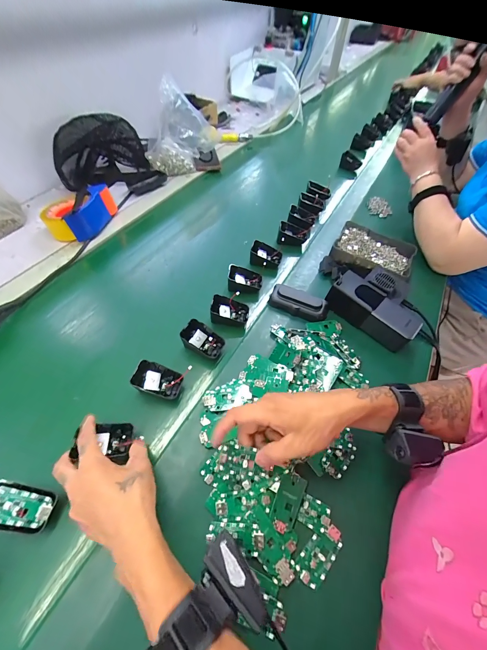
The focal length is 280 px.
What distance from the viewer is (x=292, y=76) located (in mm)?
1021

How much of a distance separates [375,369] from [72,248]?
0.66 metres

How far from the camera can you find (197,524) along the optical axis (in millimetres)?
320

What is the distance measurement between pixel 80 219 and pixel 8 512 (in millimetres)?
532

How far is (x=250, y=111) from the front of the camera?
47.23 inches

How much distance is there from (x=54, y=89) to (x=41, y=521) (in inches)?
56.39

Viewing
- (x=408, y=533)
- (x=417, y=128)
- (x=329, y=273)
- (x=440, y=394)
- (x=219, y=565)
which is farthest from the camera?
(x=417, y=128)

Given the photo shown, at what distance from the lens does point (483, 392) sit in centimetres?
31.6

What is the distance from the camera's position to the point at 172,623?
8.19 inches

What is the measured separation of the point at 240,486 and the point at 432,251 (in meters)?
0.60

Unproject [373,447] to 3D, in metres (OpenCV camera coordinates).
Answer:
(0.181, 0.171, 0.389)

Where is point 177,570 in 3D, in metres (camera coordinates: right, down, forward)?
(-0.056, 0.210, 0.239)

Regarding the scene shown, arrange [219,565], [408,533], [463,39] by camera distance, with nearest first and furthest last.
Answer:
[219,565], [408,533], [463,39]

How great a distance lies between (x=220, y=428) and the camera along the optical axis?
11.88 inches

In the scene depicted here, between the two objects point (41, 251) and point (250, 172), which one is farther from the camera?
point (250, 172)

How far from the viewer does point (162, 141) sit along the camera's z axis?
30.71 inches

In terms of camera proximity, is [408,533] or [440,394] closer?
[408,533]

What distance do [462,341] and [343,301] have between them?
0.42 meters

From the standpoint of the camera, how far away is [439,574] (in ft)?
0.76

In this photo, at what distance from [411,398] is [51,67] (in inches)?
60.05

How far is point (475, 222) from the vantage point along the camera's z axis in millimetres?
559

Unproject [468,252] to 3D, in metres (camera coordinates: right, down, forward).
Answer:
(0.468, -0.151, 0.580)

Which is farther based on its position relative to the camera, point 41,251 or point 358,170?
point 358,170
